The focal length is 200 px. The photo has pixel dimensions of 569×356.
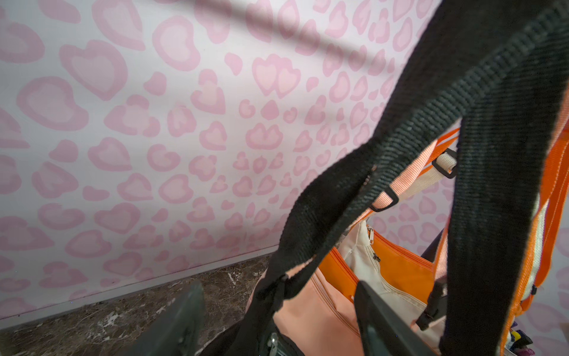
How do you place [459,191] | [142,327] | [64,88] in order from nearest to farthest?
1. [459,191]
2. [64,88]
3. [142,327]

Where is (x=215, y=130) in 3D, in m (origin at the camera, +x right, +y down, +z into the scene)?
(-0.133, -0.094, 0.423)

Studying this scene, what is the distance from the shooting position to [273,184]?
578 mm

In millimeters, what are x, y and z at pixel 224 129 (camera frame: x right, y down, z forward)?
(-116, -97, 432)

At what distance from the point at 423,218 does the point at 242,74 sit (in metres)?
0.79

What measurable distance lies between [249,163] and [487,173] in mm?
453

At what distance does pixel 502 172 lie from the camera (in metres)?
0.08

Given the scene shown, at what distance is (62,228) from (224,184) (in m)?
0.30

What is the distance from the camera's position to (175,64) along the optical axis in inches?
13.24

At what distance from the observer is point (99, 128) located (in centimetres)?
32.5

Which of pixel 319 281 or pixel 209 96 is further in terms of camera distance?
pixel 209 96

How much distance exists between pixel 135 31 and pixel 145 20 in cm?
2.1

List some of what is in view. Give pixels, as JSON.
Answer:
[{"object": "black strap", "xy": [354, 185]}]

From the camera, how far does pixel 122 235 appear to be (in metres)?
0.43

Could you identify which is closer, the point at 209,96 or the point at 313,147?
the point at 209,96

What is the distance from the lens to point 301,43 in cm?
42.2

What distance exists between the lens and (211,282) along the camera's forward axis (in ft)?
1.76

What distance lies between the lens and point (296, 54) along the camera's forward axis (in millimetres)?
429
